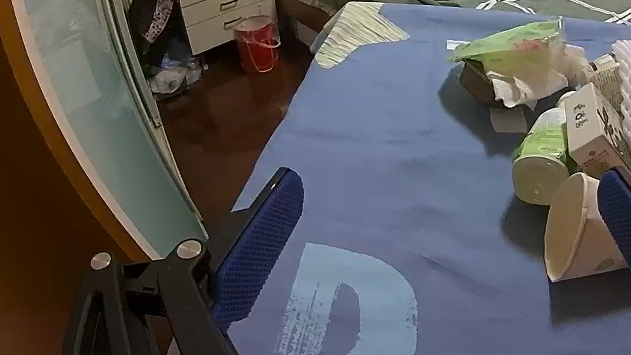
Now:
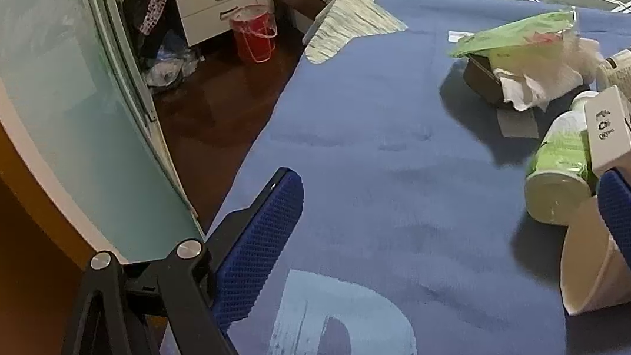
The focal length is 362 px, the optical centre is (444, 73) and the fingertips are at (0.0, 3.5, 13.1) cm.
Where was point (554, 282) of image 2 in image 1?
[539, 254]
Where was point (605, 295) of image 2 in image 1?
[582, 265]
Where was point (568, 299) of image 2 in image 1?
[551, 269]
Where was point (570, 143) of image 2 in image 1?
[552, 134]
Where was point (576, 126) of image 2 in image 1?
[558, 120]
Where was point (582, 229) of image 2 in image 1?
[561, 207]
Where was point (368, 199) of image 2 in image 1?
[375, 186]
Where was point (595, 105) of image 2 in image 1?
[573, 100]
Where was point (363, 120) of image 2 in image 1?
[370, 119]
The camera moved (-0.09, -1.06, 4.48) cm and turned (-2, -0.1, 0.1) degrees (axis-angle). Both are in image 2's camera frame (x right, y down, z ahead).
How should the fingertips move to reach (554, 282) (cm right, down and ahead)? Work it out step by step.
Same point in image 1: (539, 254)
Lens distortion: too large to triangulate
Depth by eye ~ 21.8 cm
Right of the camera ~ 7.8 cm
Down from the camera ~ 14.8 cm
From the fingertips = (right, down, depth) - fingertips = (7.8, 14.8, 21.8) - (0.0, 3.5, 13.1) = (7.8, 11.3, 8.7) cm
Between the fingers? no
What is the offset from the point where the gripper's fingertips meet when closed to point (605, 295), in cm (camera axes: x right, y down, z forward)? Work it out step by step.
Same point in image 1: (582, 265)
Lens distortion: too large to triangulate
Depth by eye ~ 17.5 cm
Right of the camera ~ 9.8 cm
Down from the camera ~ 13.6 cm
From the fingertips = (right, down, depth) - fingertips = (9.8, 13.6, 17.5) - (0.0, 3.5, 13.1) = (9.8, 10.1, 4.4) cm
Between the fingers? no
